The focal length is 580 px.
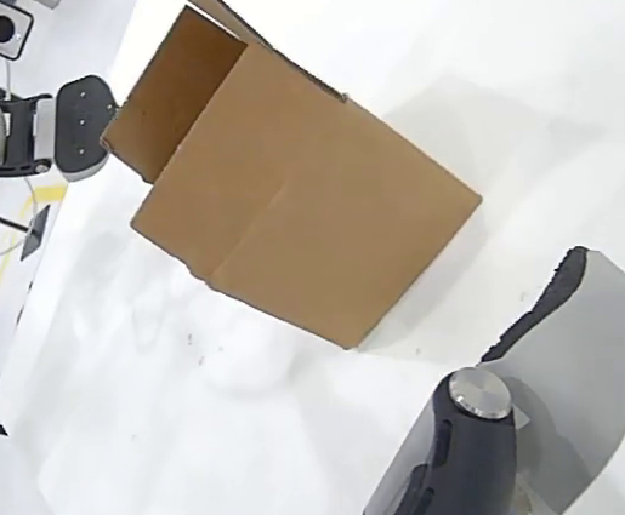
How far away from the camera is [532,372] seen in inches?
3.42

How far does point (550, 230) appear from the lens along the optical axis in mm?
208

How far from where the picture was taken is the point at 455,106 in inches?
10.00

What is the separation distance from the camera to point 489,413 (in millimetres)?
82

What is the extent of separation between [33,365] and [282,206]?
45.4 cm

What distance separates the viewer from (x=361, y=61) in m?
0.310

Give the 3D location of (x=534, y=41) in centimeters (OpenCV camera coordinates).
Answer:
(8.2, -8.2, 23.4)

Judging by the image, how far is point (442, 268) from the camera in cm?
23.5

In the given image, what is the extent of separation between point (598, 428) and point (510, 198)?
0.481ft

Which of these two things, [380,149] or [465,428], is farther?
[380,149]

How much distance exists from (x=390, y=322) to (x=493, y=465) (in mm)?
167

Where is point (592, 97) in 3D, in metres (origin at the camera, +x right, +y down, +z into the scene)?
(0.092, -0.054, 0.211)

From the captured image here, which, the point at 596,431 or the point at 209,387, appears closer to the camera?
the point at 596,431

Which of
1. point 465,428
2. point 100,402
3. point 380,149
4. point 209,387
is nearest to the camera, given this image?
point 465,428

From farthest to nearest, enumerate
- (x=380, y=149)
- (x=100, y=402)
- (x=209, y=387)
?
(x=100, y=402)
(x=209, y=387)
(x=380, y=149)

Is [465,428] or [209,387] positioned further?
[209,387]

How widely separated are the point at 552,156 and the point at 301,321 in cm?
10.7

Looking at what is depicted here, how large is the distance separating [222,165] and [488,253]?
0.104m

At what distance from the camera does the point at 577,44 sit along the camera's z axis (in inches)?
8.69

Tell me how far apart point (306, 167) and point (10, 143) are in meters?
0.207

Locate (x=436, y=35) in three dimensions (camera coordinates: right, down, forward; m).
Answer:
(0.054, -0.101, 0.275)

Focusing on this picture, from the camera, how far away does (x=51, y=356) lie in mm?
510

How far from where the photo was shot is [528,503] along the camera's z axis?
8.2 centimetres
